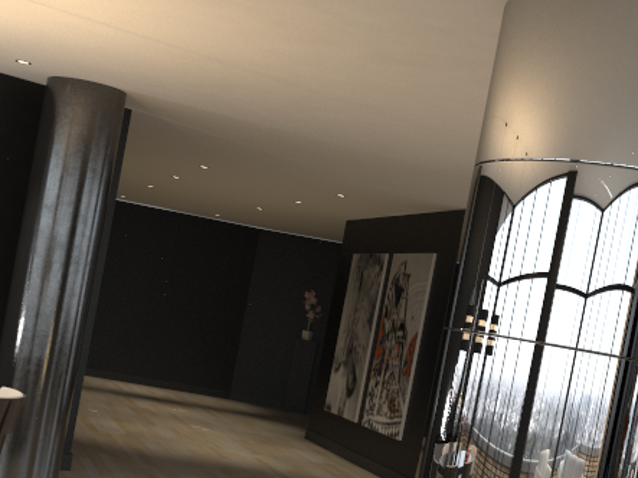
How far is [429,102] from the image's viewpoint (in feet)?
23.7

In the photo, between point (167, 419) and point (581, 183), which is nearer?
point (581, 183)

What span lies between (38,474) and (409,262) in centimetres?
572

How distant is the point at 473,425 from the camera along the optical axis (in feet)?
14.0

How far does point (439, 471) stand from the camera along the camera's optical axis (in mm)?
4368

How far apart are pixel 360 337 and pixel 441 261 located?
2.08m

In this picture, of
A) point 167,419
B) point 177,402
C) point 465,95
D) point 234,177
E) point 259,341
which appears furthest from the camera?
point 259,341

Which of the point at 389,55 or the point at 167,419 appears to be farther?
the point at 167,419

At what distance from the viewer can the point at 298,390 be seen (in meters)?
19.6

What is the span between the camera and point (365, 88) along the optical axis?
23.4 feet

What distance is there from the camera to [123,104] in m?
8.74

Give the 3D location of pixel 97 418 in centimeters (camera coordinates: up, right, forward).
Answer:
(-191, -237, 1337)

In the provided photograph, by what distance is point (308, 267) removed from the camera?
1998cm

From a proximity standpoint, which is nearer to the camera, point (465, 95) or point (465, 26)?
point (465, 26)

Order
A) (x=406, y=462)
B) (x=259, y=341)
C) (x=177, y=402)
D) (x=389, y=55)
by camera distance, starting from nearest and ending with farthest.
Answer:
(x=389, y=55) < (x=406, y=462) < (x=177, y=402) < (x=259, y=341)

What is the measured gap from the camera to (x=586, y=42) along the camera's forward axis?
424 centimetres

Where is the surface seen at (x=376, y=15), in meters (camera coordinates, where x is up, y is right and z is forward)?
(0.93, 0.24, 5.48)

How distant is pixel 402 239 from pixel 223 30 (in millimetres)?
7550

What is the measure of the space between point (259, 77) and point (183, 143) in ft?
12.3

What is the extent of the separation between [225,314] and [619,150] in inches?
629

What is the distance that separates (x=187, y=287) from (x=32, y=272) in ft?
37.0

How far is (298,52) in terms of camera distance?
21.3 ft

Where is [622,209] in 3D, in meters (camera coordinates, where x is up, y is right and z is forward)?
(0.09, 0.95, 4.11)
